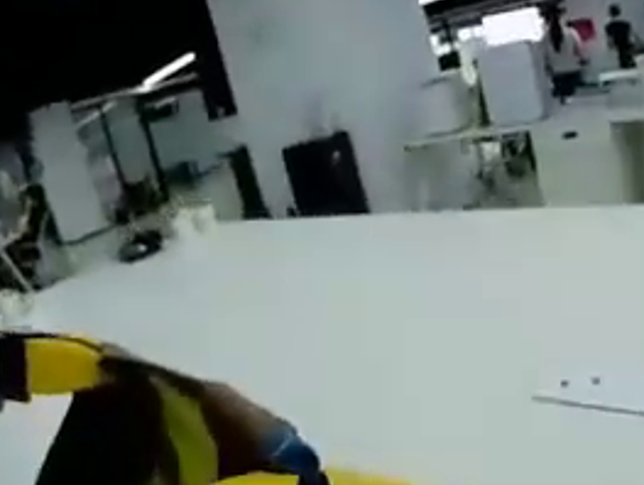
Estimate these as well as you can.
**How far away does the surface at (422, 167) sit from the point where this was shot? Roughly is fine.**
131 in

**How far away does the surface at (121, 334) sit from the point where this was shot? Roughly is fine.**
39 in

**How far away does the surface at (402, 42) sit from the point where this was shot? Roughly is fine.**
127 in

